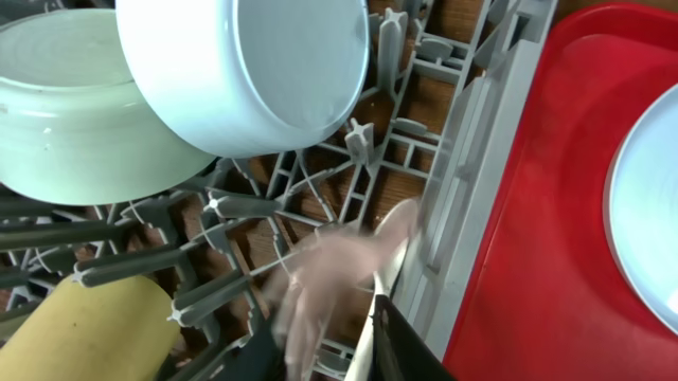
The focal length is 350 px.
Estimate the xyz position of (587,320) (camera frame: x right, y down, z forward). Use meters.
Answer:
(0.162, 0.084, 0.222)

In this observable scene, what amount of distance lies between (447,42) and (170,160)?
7.18 inches

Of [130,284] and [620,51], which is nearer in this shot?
[130,284]

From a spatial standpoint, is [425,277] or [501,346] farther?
[501,346]

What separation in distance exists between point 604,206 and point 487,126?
13.1cm

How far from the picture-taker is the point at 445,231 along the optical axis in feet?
0.54

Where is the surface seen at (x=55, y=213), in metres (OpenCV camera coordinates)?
(-0.205, 0.016, 0.245)

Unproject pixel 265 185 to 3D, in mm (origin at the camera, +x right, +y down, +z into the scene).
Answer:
(-52, -4, 239)

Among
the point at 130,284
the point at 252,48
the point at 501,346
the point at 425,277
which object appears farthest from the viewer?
the point at 501,346

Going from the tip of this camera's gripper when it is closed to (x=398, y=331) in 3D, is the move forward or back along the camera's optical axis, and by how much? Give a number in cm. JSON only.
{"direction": "back", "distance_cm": 2.4}

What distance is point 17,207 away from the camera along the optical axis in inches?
8.80

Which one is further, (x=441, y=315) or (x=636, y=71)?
(x=636, y=71)

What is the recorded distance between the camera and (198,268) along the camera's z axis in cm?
24.8

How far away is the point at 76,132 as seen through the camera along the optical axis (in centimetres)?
13.8

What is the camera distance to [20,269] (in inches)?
9.51

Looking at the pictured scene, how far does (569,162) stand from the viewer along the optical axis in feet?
0.75

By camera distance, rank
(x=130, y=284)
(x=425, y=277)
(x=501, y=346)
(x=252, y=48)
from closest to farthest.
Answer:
1. (x=252, y=48)
2. (x=425, y=277)
3. (x=130, y=284)
4. (x=501, y=346)

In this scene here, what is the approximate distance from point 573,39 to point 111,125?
0.28 metres

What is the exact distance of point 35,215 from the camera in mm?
235

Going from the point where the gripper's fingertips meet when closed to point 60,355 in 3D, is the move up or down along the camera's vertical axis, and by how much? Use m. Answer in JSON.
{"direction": "down", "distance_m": 0.042}

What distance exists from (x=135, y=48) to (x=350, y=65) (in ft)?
0.30

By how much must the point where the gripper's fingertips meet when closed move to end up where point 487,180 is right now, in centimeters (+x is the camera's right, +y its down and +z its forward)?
(6.0, -3.8, 4.2)

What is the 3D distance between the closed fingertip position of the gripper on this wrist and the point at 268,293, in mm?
158

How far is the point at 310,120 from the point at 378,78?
7.5cm

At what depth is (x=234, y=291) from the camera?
0.21 metres

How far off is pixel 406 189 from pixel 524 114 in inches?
3.75

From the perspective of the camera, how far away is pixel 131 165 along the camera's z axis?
152mm
